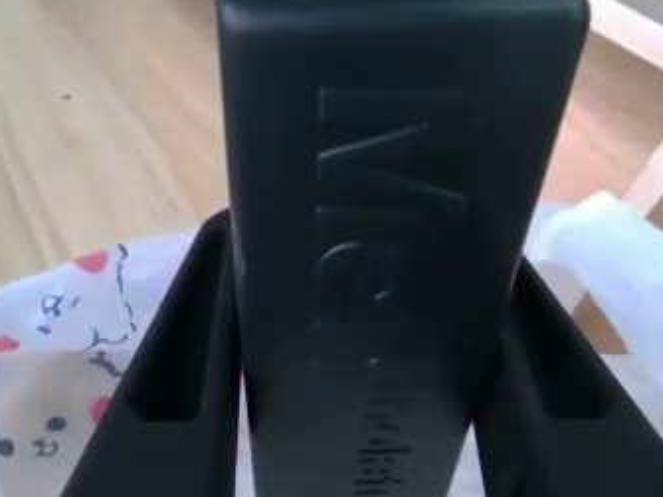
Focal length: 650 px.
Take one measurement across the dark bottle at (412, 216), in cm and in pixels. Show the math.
Actual size ≈ 3.3 cm
Edge pixels: (234, 216), (529, 216)
Size in pixels = 529 - 234 = 295 px
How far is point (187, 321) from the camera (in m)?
0.094
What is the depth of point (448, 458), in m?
0.105
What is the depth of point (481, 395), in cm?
9.6
